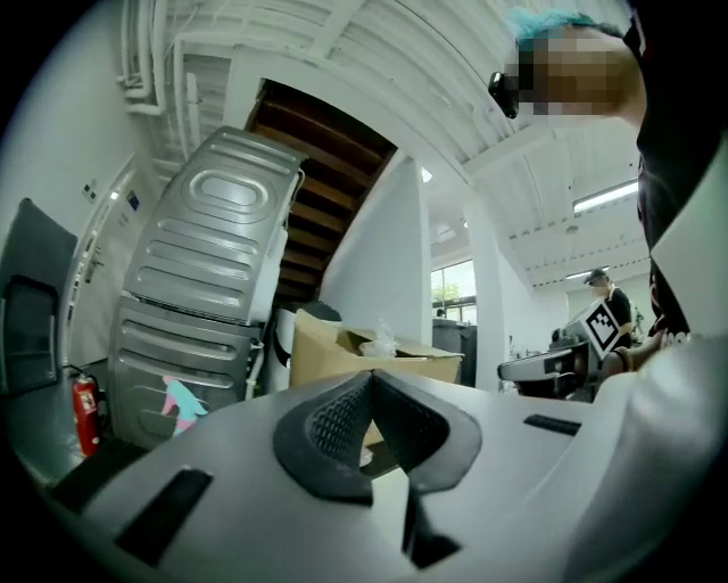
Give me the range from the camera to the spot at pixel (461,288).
3.63 m
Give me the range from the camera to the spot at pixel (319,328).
0.84 m
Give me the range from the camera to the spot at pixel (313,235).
1.96 m
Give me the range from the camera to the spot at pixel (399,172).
1.52 m
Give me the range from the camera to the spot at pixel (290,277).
2.19 m
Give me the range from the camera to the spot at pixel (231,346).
0.46 m
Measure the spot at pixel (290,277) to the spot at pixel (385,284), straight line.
1.46 m
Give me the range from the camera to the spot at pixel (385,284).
1.30 m
